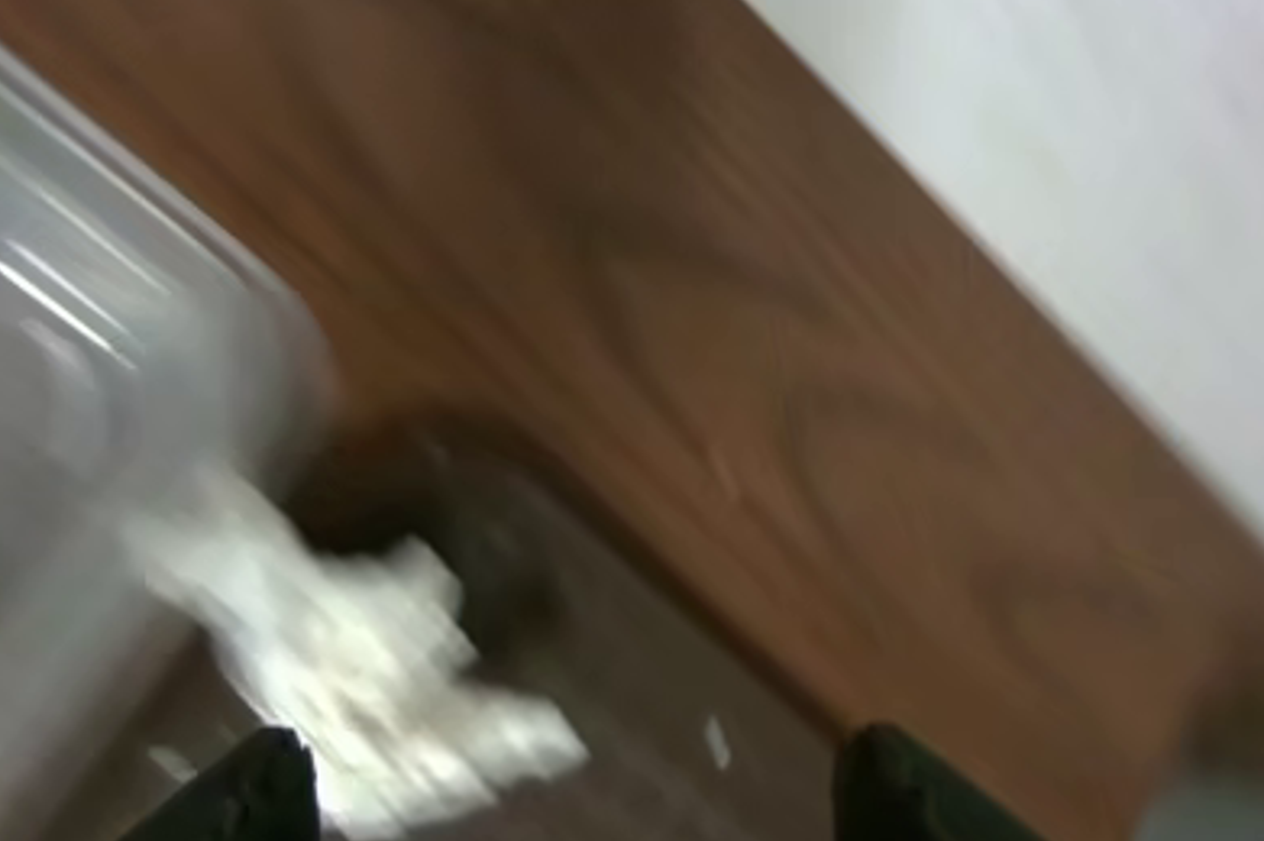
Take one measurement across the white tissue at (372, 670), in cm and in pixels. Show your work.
True size: about 11.1 cm
Opposite edges: (229, 474), (475, 811)
Size in pixels = sqrt((475 - 229)^2 + (811 - 474)^2) = 417 px
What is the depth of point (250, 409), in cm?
26.2
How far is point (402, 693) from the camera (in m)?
0.254
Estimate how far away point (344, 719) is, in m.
0.249
